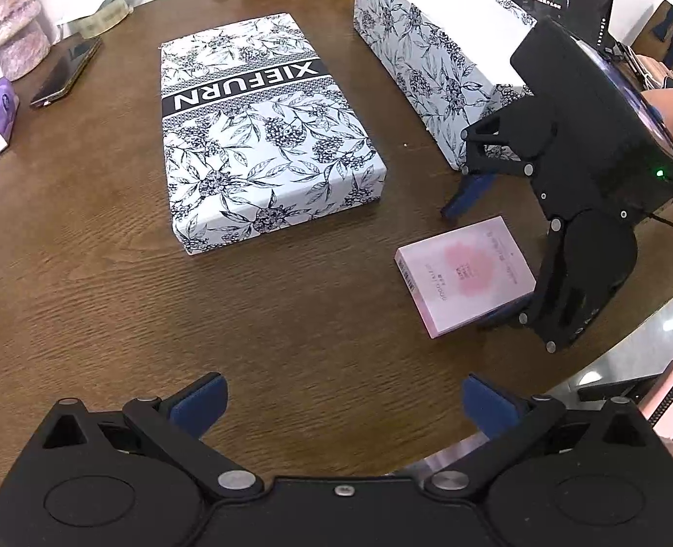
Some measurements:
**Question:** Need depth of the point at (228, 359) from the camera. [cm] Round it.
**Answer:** 22

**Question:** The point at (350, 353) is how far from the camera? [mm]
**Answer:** 231

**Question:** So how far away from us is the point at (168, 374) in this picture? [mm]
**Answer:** 217

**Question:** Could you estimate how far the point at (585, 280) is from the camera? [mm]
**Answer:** 140

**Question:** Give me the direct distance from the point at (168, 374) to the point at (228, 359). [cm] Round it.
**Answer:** 4

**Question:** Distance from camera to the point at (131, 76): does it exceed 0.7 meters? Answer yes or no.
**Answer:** No.

